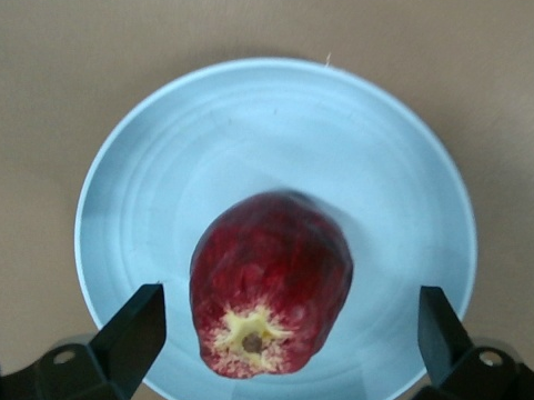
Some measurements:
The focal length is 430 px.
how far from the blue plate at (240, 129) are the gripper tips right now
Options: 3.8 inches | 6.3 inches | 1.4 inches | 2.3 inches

3.8 inches

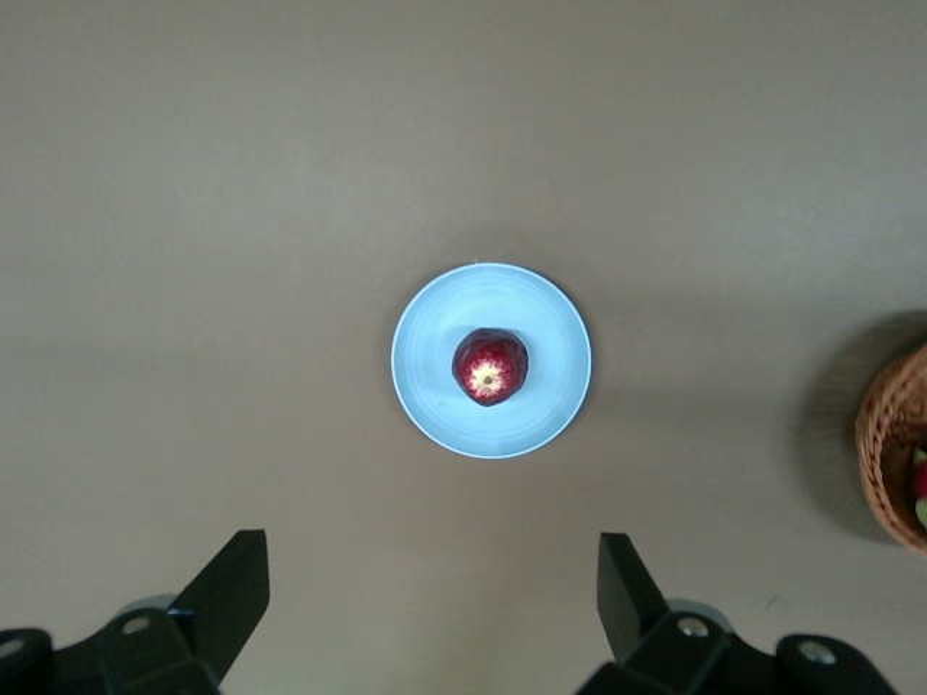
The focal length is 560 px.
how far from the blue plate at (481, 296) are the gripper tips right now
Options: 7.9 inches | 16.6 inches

16.6 inches

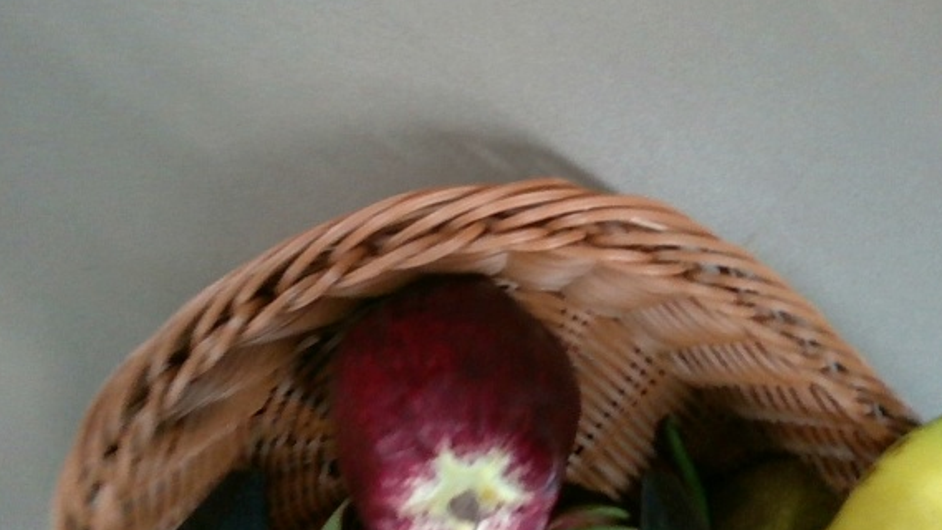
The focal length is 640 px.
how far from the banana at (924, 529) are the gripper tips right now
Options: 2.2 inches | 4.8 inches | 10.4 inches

4.8 inches

